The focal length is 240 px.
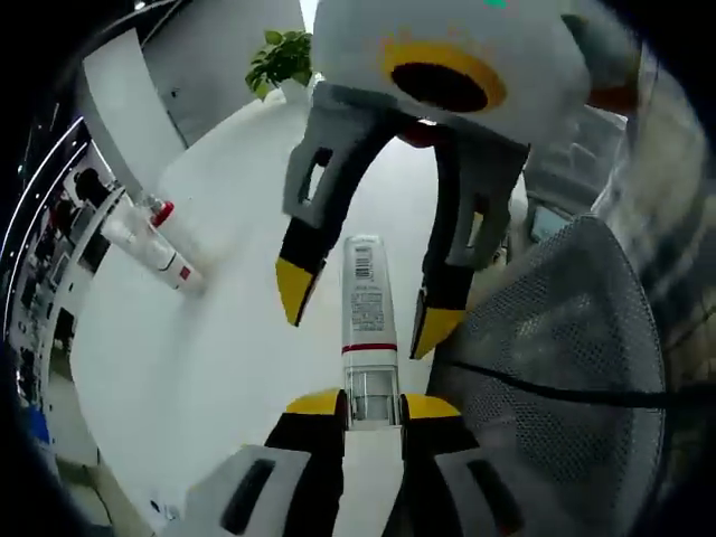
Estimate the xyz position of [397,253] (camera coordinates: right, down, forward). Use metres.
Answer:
(0.035, -0.035, 0.282)

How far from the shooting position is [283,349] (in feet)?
0.778

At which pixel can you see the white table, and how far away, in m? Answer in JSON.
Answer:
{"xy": [224, 358], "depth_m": 0.237}

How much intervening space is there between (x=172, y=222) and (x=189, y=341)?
16.5cm

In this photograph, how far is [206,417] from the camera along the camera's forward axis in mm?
200

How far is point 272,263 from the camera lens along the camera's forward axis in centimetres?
29.8

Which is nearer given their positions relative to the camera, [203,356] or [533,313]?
[533,313]

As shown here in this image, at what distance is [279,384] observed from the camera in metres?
0.218

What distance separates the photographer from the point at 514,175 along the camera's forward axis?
75mm

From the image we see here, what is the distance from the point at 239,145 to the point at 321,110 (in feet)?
2.356

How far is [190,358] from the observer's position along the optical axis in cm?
24.0

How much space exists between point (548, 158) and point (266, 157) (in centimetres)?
88.7

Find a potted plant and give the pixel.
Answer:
(280,62)

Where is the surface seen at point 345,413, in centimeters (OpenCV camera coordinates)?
(-1.0, 5.6, 9.1)

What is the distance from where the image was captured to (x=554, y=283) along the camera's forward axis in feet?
0.392

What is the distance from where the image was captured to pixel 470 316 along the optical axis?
0.650 ft

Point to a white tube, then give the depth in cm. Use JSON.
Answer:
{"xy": [367, 297], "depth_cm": 12.3}

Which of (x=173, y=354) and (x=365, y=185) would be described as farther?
(x=365, y=185)

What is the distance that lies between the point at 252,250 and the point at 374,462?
1.027 feet

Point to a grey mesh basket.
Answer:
(559, 369)

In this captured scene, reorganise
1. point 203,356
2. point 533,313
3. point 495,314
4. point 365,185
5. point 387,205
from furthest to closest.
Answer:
point 365,185, point 387,205, point 203,356, point 495,314, point 533,313
